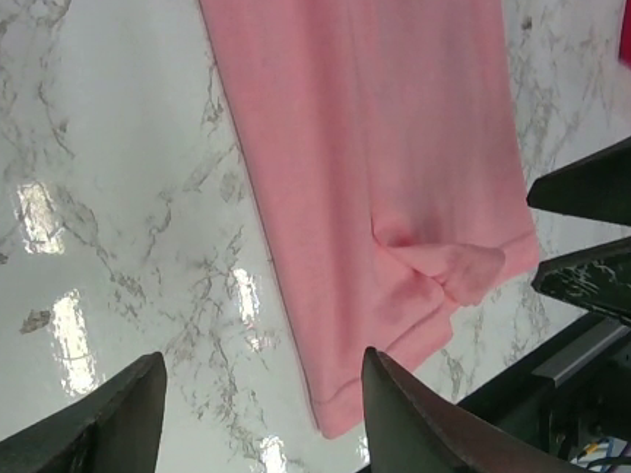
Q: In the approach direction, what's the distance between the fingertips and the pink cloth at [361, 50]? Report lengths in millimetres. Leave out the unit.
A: 178
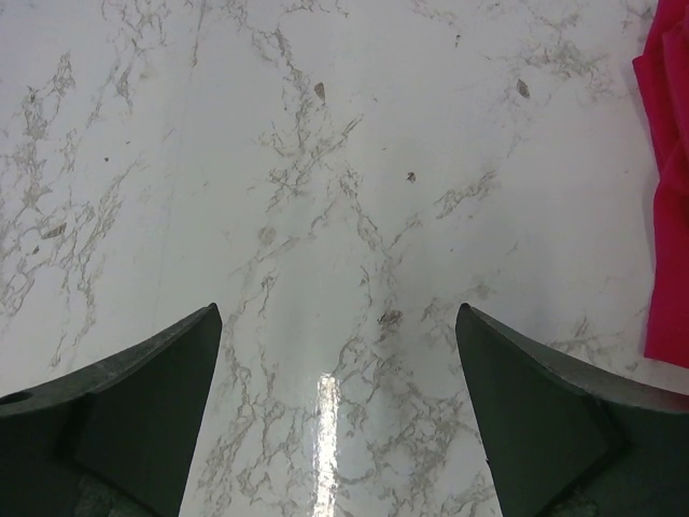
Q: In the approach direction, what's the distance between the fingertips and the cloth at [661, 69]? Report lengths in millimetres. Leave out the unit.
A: 118
